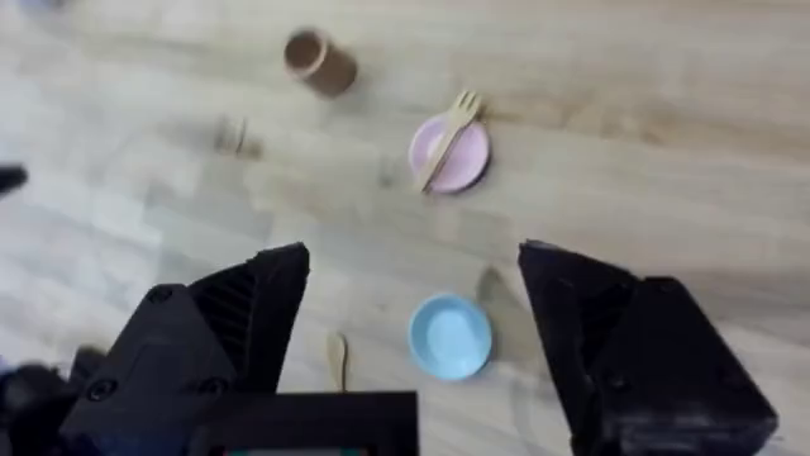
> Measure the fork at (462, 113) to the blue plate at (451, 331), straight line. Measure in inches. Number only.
8.3
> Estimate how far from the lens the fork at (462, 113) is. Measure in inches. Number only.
18.0
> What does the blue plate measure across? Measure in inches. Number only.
3.1
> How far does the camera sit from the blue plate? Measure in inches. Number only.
17.2
